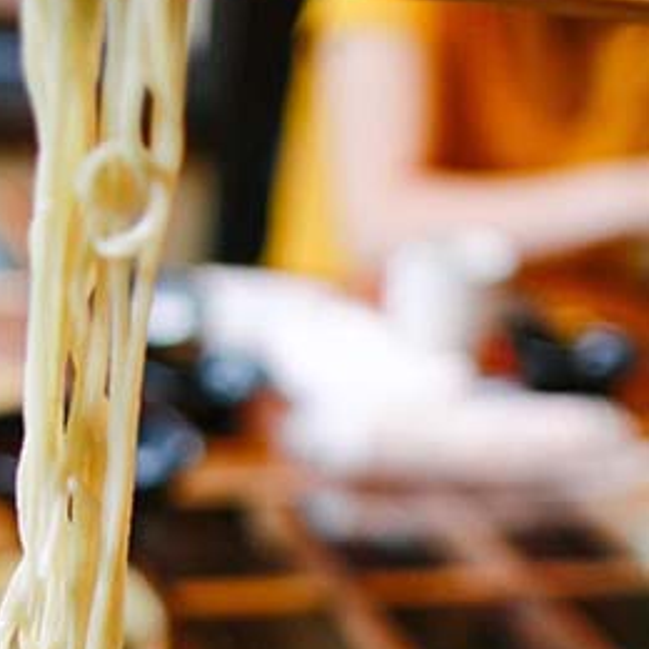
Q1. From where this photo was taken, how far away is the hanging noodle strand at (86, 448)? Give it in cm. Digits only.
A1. 50.9

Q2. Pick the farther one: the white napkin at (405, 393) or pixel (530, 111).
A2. pixel (530, 111)

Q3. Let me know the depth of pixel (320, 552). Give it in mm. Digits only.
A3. 1039

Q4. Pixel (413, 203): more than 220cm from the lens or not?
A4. no

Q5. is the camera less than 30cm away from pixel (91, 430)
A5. no

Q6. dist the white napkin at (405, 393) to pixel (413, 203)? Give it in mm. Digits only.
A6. 364

